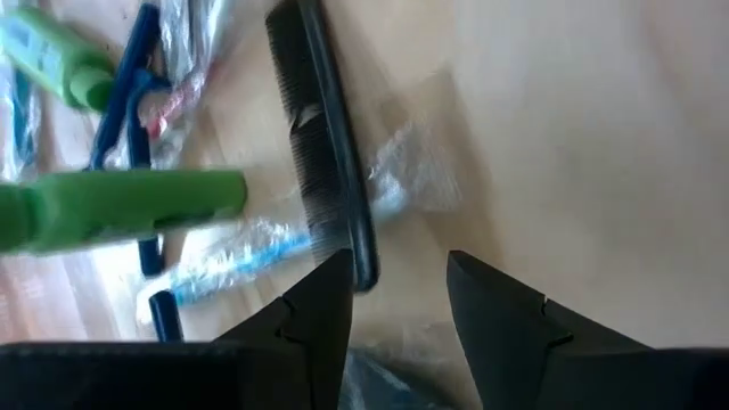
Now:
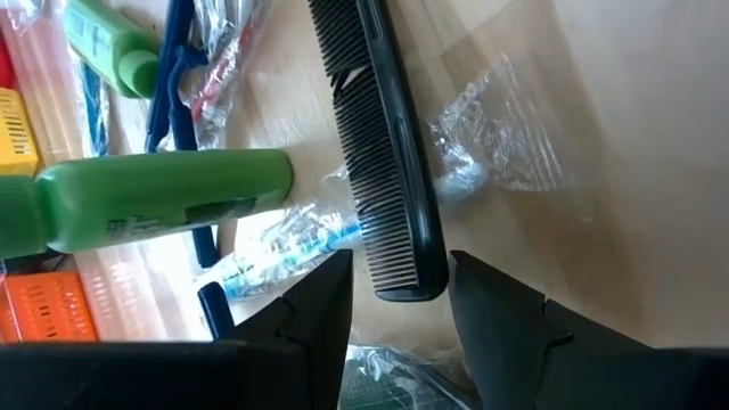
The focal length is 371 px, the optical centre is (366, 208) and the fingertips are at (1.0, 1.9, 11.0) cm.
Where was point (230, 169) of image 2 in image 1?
[196, 186]
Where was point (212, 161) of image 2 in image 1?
[179, 179]
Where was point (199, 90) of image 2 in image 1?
[160, 114]
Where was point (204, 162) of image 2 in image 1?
[173, 180]
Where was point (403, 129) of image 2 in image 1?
[348, 161]
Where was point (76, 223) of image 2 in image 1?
[58, 228]
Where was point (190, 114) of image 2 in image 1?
[147, 134]
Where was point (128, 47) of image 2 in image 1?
[82, 65]
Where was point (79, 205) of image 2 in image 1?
[63, 212]
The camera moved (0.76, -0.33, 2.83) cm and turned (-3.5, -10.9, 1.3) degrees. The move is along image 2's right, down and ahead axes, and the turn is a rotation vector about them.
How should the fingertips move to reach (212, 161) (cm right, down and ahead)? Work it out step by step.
In image 1: (179, 179)
Lens distortion: small
Corrected for the turn = (179, 179) rotated by (3.5, 10.9, -1.3) degrees = (259, 162)
Shift in x = 259 - 212 = 47 px
Pixels from centre = 259 - 366 = -107 px
Depth = (focal length · move right - pixels from centre · move ahead) / shift = (371 · 0.76 - (-107) · 2.83) / 47 = (281.96 - (-302.81)) / 47 = 584.77 / 47 = 12.4 cm
Right of the camera = (x - centre x) · depth / focal length = (212 - 366) · 12.4 / 371 = -5.1 cm
Down from the camera = (y - centre y) · depth / focal length = (161 - 208) · 12.4 / 371 = -1.6 cm
From the fingertips = (right, down, depth) - fingertips = (-5.1, -1.6, 12.4) - (1.0, 1.9, 11.0) = (-6.1, -3.5, 1.4) cm
Between the fingers? no
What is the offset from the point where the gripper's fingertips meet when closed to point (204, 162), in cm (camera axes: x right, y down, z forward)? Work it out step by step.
In image 1: (173, 180)
Lens distortion: small
Corrected for the turn = (173, 180) rotated by (3.5, 10.9, -1.3) degrees = (254, 163)
Shift in x = 254 - 204 = 50 px
Pixels from centre = 254 - 366 = -112 px
Depth = (focal length · move right - pixels from centre · move ahead) / shift = (371 · 0.76 - (-112) · 2.83) / 50 = (281.96 - (-316.96)) / 50 = 598.92 / 50 = 12.0 cm
Right of the camera = (x - centre x) · depth / focal length = (204 - 366) · 12.0 / 371 = -5.2 cm
Down from the camera = (y - centre y) · depth / focal length = (162 - 208) · 12.0 / 371 = -1.5 cm
From the fingertips = (right, down, depth) - fingertips = (-5.2, -1.5, 12.0) - (1.0, 1.9, 11.0) = (-6.2, -3.4, 1.0) cm
Between the fingers? no
